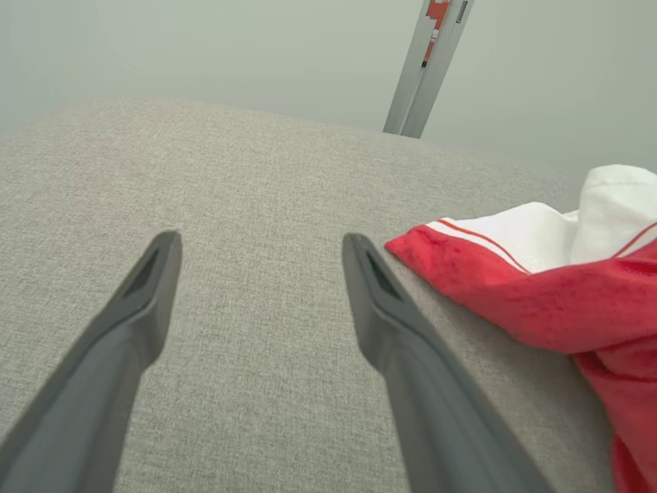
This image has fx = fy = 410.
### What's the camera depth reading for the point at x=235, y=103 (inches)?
29.9 inches.

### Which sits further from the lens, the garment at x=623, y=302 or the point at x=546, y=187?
The point at x=546, y=187 is further away.

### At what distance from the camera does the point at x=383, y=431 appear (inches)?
I'd estimate 7.8 inches.

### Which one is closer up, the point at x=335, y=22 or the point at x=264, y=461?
That's the point at x=264, y=461.

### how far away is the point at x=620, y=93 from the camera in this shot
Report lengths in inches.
Its depth is about 31.5 inches.

